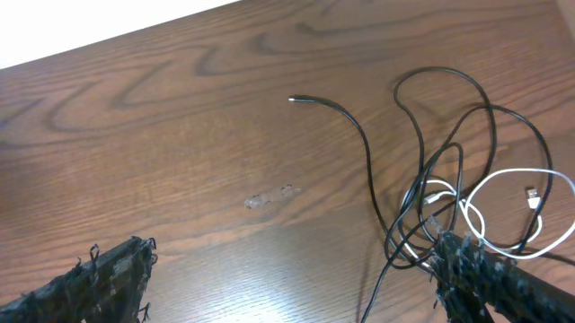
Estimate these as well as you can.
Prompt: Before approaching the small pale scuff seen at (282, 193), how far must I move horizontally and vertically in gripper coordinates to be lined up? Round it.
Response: The in-plane displacement from the gripper axis to the small pale scuff seen at (282, 193) amounts to 0.01 m to the left and 0.15 m down.

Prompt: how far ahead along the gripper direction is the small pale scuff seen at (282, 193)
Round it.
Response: Only counting the approach direction, the small pale scuff seen at (282, 193) is forward of the fingertip plane by 0.29 m.

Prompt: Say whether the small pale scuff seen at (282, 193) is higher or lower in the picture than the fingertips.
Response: In the picture, the small pale scuff seen at (282, 193) appears higher than the fingertips.

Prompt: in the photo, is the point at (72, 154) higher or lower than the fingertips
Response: The point at (72, 154) is higher in the photo.

